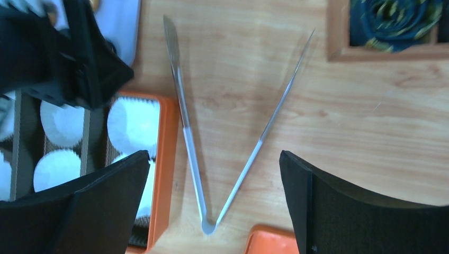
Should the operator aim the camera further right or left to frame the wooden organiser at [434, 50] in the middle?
Right.
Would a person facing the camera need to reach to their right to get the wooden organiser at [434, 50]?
No.
